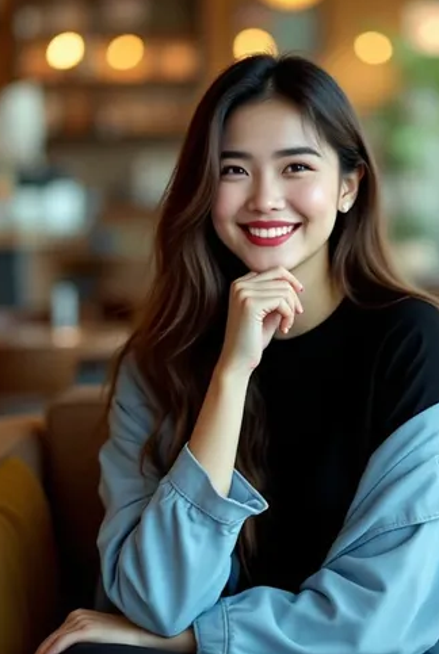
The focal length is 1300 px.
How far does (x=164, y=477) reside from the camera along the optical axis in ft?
5.50

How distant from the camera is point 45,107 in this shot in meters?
10.3

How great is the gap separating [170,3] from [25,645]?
8.95 m

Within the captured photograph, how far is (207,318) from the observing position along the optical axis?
1891 mm

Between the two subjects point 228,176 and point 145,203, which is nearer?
point 228,176

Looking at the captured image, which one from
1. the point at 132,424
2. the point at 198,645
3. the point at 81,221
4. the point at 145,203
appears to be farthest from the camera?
the point at 145,203

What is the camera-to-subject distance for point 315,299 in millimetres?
1871

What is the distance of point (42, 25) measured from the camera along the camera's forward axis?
401 inches

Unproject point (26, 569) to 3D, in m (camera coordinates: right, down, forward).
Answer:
(-0.28, 0.35, 1.86)

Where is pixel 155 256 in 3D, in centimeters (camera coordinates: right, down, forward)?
(-10, -11, 198)

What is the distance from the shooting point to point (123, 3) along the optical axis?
10195mm

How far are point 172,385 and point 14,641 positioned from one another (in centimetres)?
42

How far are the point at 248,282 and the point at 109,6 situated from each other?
8.80 metres

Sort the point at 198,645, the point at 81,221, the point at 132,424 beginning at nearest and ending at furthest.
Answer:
the point at 198,645 → the point at 132,424 → the point at 81,221

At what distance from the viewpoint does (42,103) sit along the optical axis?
1019cm

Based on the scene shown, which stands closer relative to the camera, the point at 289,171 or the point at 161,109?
the point at 289,171

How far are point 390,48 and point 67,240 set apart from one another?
3705 mm

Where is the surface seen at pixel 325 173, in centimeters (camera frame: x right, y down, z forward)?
(15, -21, 178)

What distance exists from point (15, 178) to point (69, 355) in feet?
15.1

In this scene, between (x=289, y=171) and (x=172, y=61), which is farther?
(x=172, y=61)

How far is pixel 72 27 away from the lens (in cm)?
1018

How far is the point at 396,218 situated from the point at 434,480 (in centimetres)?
830

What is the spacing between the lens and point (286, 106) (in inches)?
69.6
